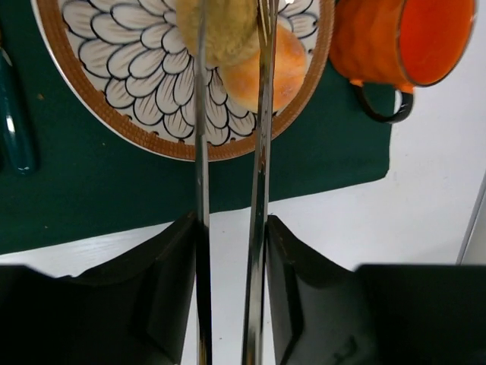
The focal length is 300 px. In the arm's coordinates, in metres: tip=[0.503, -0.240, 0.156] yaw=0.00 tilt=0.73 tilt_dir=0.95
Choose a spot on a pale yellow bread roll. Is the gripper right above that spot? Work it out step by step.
Pale yellow bread roll: at (240, 79)
Where the gripper would land: (170, 165)
Error right in the picture: about 0.044 m
Error up in the picture: about 0.068 m
Picture right, in the arm's axes = (cos(yaw), sin(yaw)) = (cos(0.00), sin(0.00)) = (1.000, 0.000)
Picture up, in the arm's axes = (-sin(yaw), cos(yaw)) = (0.000, 1.000)
Move = error right * picture right + error up * picture up = 0.044 * (1.000, 0.000) + 0.068 * (0.000, 1.000) = (0.044, 0.068) m
Goal = tip + move = (0.503, -0.240) + (0.044, 0.068) = (0.547, -0.172) m
Length of the move = sqrt(0.044^2 + 0.068^2) = 0.081 m
Lined up (within 0.02 m)? 0.081 >= 0.02, so no
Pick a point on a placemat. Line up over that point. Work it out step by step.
Placemat: at (96, 185)
Where the gripper would land: (170, 165)
Error right in the picture: about -0.059 m
Error up in the picture: about -0.011 m
Picture right, in the arm's axes = (cos(yaw), sin(yaw)) = (cos(0.00), sin(0.00)) = (1.000, 0.000)
Picture up, in the arm's axes = (-sin(yaw), cos(yaw)) = (0.000, 1.000)
Move = error right * picture right + error up * picture up = -0.059 * (1.000, 0.000) + (-0.011) * (0.000, 1.000) = (-0.059, -0.011) m
Goal = tip + move = (0.503, -0.240) + (-0.059, -0.011) = (0.444, -0.251) m
Length of the move = sqrt((-0.059)^2 + (-0.011)^2) = 0.060 m
Already lined up (within 0.02 m)? 0.060 >= 0.02, so no
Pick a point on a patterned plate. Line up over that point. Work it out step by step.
Patterned plate: at (118, 52)
Where the gripper would land: (170, 165)
Error right in the picture: about -0.034 m
Error up in the picture: about 0.085 m
Picture right, in the arm's axes = (cos(yaw), sin(yaw)) = (cos(0.00), sin(0.00)) = (1.000, 0.000)
Picture up, in the arm's axes = (-sin(yaw), cos(yaw)) = (0.000, 1.000)
Move = error right * picture right + error up * picture up = -0.034 * (1.000, 0.000) + 0.085 * (0.000, 1.000) = (-0.034, 0.085) m
Goal = tip + move = (0.503, -0.240) + (-0.034, 0.085) = (0.469, -0.155) m
Length of the move = sqrt((-0.034)^2 + 0.085^2) = 0.092 m
Already lined up (within 0.02 m)? 0.092 >= 0.02, so no
